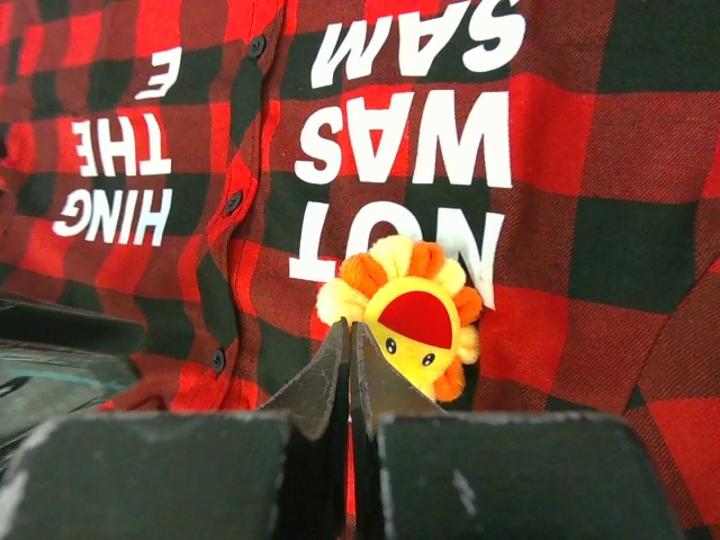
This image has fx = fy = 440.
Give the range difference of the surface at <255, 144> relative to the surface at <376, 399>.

~14.2cm.

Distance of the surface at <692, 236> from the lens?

~13.8cm.

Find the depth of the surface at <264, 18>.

~22.9cm.

